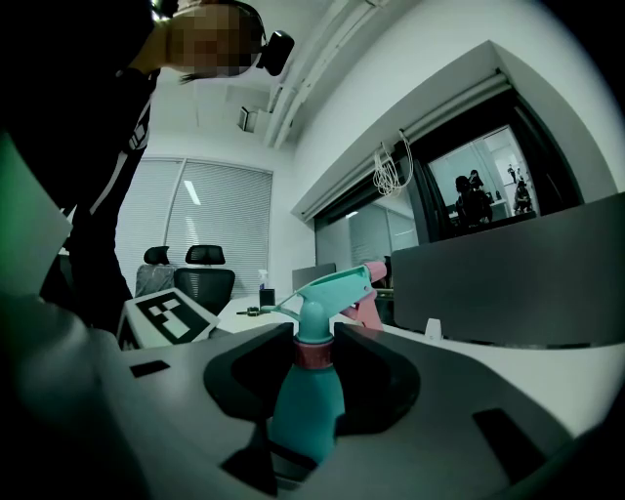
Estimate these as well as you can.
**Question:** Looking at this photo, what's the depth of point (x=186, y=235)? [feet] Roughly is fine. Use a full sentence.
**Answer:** The depth of point (x=186, y=235) is 4 ft.

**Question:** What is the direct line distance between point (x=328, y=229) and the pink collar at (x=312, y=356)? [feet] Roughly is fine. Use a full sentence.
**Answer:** The direct distance between point (x=328, y=229) and the pink collar at (x=312, y=356) works out to 6 ft.

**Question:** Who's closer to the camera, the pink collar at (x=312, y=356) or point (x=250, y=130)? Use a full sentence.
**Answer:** Between the pink collar at (x=312, y=356) and point (x=250, y=130), the one that comes first in depth is the pink collar at (x=312, y=356).

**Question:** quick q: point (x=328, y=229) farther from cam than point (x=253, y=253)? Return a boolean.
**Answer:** True

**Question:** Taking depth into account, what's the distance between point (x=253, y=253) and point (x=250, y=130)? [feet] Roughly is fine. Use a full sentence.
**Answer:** Between point (x=253, y=253) and point (x=250, y=130), the distance is 6 ft.

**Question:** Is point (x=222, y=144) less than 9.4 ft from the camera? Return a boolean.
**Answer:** True

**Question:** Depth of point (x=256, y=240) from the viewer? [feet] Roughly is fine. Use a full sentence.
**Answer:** The estimated depth of point (x=256, y=240) from the camera is 5 ft.

